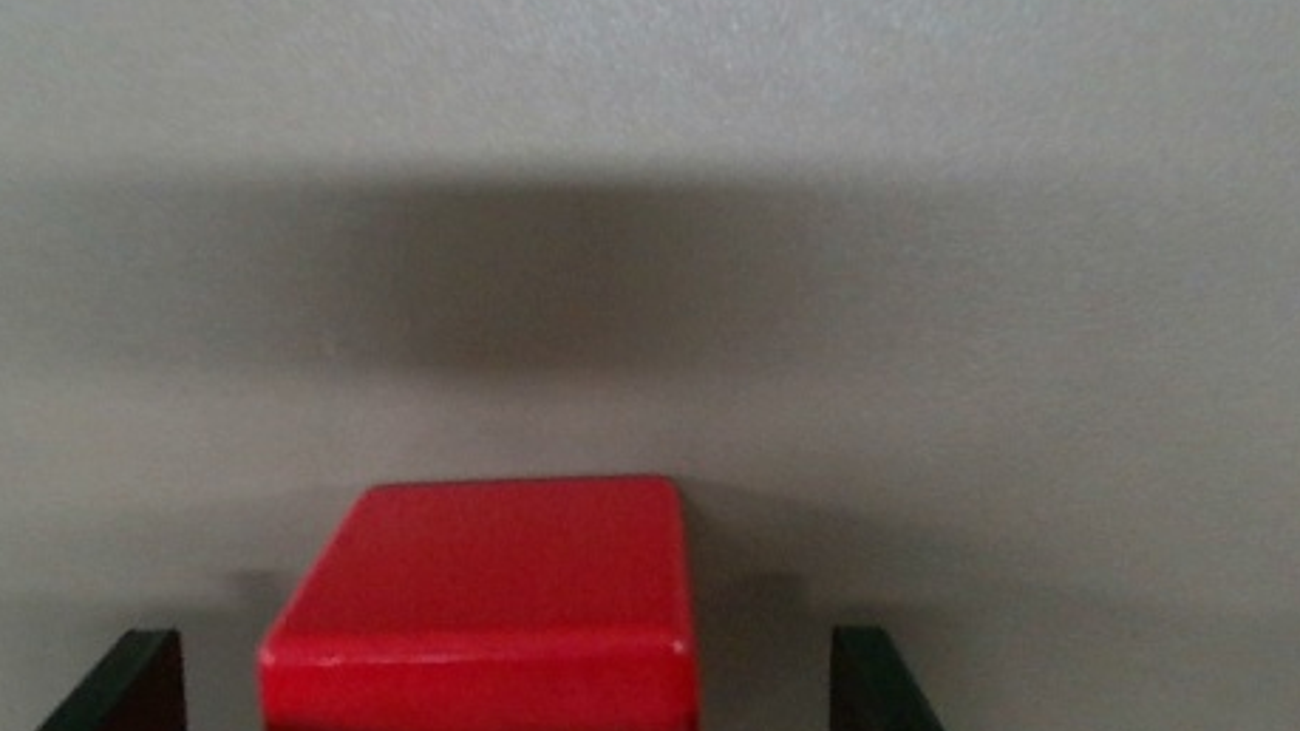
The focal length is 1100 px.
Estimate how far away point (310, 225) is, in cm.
16.0
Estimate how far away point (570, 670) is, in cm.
11.6
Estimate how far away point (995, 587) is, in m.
0.16
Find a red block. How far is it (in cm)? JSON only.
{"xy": [477, 667], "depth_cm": 11.6}
